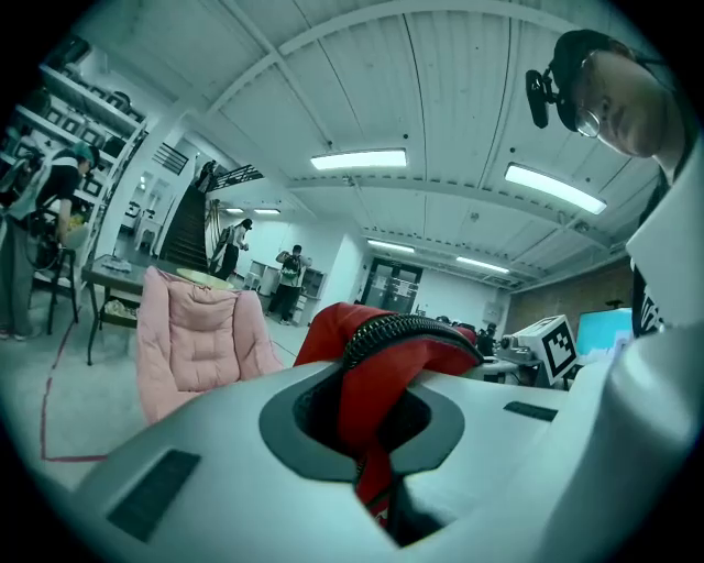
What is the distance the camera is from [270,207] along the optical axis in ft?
14.940

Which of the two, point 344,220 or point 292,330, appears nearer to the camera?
point 292,330

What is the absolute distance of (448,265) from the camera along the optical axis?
4.270 meters

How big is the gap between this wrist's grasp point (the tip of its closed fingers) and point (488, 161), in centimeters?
248.6

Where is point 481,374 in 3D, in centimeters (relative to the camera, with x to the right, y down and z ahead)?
(15.1, 11.2, 14.9)

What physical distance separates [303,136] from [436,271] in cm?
447.6

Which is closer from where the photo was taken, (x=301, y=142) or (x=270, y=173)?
(x=301, y=142)

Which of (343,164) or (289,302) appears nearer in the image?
(343,164)

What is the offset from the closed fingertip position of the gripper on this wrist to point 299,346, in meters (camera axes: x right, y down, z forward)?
(-0.866, 1.066, 2.422)

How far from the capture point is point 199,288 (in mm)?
659

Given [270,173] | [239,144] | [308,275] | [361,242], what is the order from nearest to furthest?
[239,144] < [270,173] < [308,275] < [361,242]

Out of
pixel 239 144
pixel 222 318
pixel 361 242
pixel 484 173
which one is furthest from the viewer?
pixel 361 242

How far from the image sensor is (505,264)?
10.421 feet

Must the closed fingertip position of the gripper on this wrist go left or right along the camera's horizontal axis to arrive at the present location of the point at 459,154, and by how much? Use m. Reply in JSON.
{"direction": "right", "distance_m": 1.266}

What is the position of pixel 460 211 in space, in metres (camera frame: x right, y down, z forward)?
(1.884, -1.172, 2.475)

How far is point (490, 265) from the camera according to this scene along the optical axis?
3.146m

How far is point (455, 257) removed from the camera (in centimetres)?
373.1

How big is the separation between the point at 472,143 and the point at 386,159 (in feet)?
3.299

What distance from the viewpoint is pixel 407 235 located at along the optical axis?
13.663 feet

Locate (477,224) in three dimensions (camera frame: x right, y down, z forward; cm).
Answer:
(235.3, -101.1, 258.8)

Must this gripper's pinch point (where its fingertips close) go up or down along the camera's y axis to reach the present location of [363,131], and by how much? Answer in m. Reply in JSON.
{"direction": "up", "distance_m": 1.892}

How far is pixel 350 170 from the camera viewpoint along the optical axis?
98.15 inches

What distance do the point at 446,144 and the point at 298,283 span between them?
3.360m

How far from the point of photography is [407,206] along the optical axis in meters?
2.942

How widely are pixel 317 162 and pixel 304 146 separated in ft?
2.219

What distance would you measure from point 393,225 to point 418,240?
77.4 centimetres

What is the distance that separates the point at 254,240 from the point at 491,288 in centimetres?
743.4
